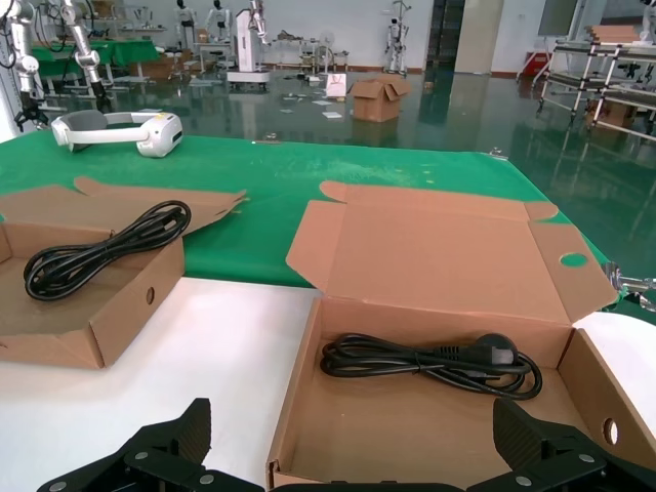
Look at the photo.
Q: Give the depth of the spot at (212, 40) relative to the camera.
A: 22.0 feet
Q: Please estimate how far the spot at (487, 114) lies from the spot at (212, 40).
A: 15.7 feet
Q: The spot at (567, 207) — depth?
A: 8.5 feet
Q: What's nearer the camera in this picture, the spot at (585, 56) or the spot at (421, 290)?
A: the spot at (421, 290)
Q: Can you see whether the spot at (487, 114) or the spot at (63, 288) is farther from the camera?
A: the spot at (487, 114)
